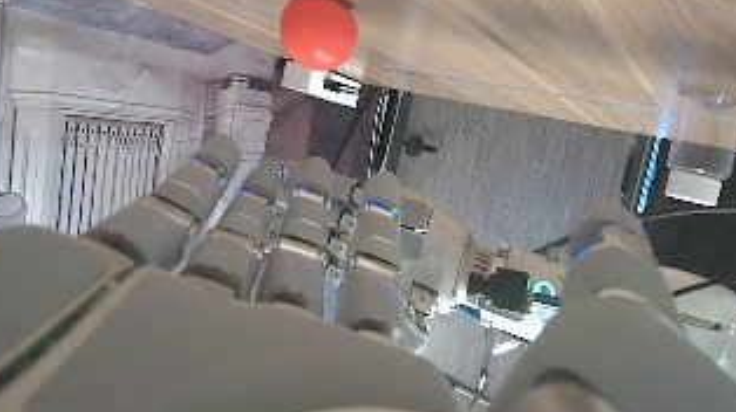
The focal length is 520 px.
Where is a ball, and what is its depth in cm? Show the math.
Location: (319, 26)
Opposite edges: (280, 30), (357, 30)
Apparent span = 357 - 280 = 77 px
Real span ≈ 5.8 cm
Distance = focal length × real span / apparent span = 520 × 5.8 / 77 = 39.2 cm
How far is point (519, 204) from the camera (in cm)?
156.2
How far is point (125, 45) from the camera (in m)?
0.674
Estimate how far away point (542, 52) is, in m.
0.400
